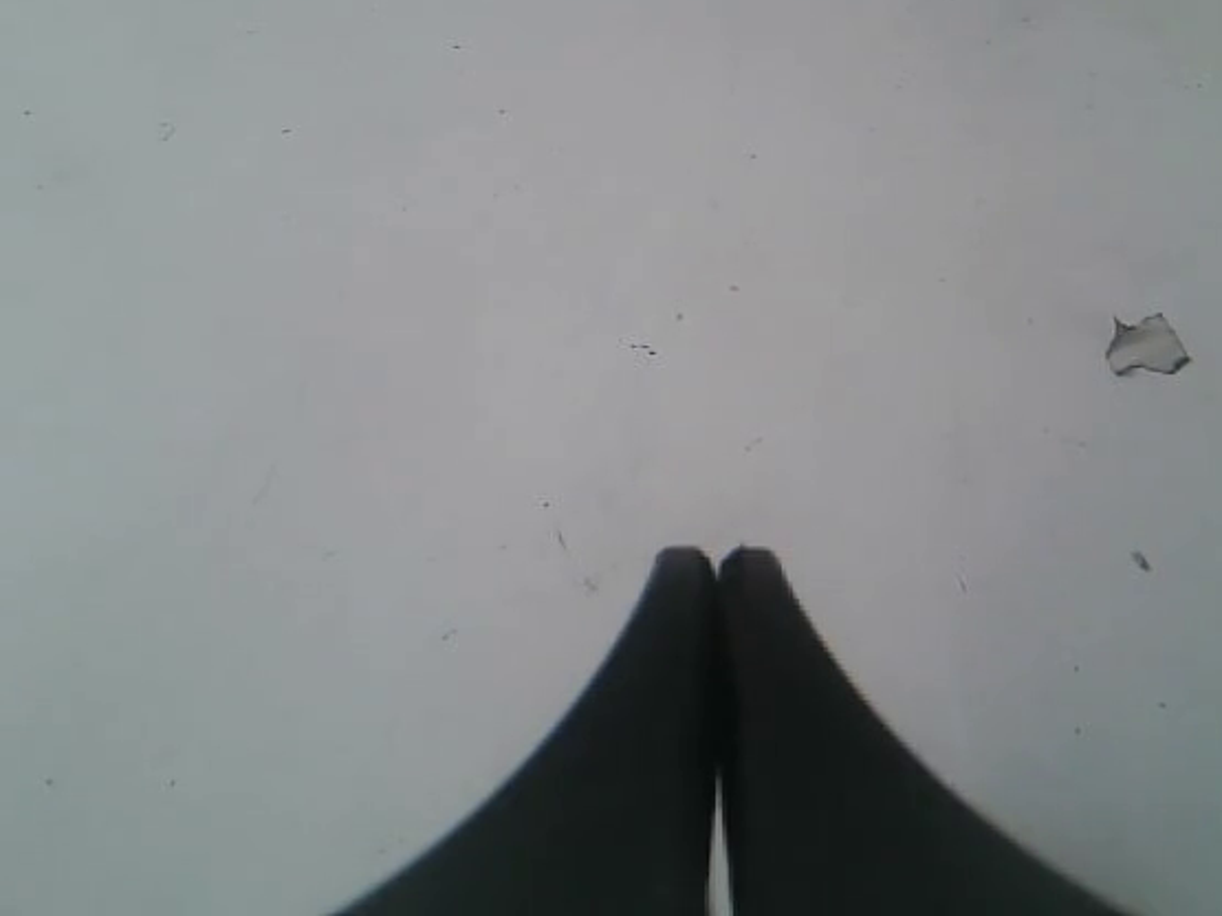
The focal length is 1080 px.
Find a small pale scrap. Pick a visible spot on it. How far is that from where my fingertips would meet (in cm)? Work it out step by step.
Where the fingertips would meet: at (716, 627), depth ≈ 12.0 cm
Small pale scrap: at (1148, 344), depth ≈ 29.8 cm
Ahead = object depth − fingertip depth = 29.8 − 12.0 = 17.8 cm
Right of the fingertips ≈ 12.0 cm
Down from the fingertips ≈ -3.0 cm
Straight-line distance = √(ahead² + right² + down²) = √(17.8² + 12.0² + (-3.0)²) = 21.7 cm
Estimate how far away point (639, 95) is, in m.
0.417
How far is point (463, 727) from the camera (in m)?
0.246
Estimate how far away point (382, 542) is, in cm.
28.5
